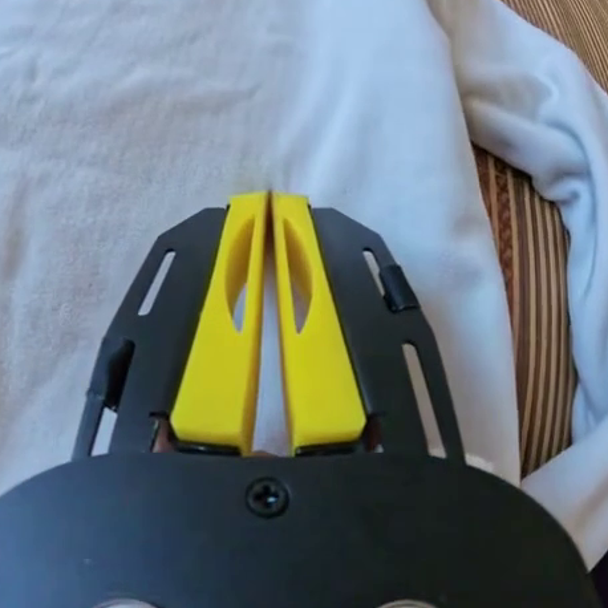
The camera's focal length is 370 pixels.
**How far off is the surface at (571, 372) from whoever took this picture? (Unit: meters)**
Approximately 0.19 m.

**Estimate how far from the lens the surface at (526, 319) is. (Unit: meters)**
Close to 0.18 m.

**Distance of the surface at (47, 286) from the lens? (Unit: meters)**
It's about 0.13 m away.

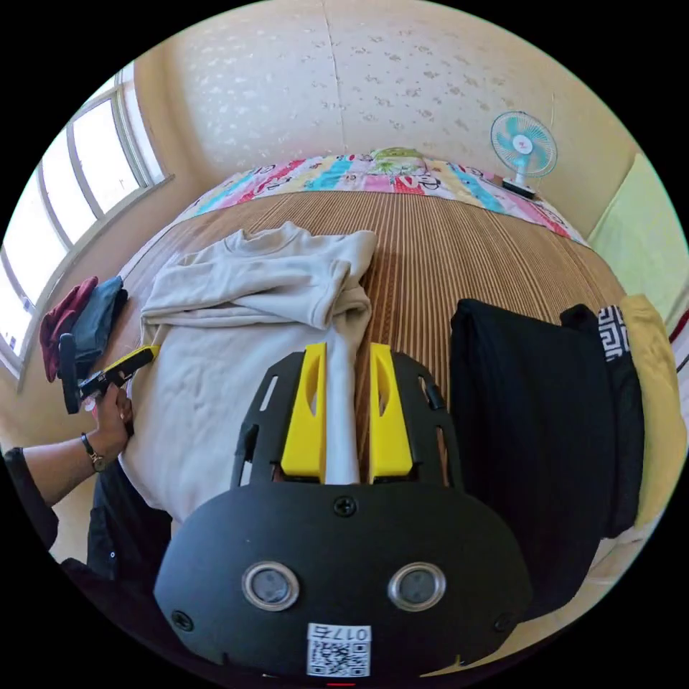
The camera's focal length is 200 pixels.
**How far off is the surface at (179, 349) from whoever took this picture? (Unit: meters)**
Approximately 0.27 m.

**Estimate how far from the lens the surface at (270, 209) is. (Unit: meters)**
Close to 0.54 m.

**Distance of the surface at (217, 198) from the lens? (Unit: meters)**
It's about 0.79 m away.

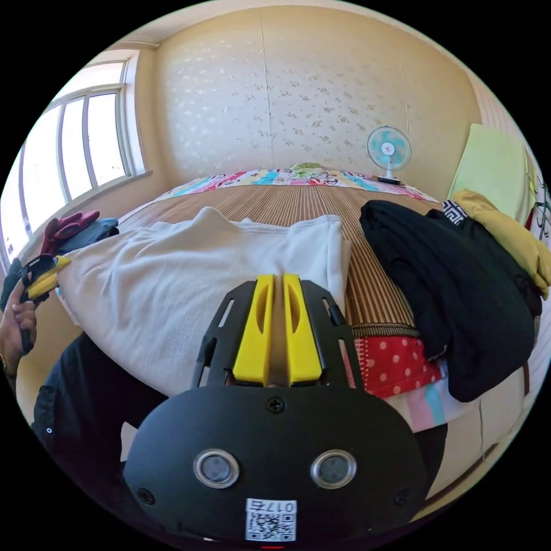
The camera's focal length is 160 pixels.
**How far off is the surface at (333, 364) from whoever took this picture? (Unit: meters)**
Approximately 0.06 m.

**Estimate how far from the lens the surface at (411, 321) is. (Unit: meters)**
Close to 0.15 m.

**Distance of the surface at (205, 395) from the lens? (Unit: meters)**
It's about 0.05 m away.

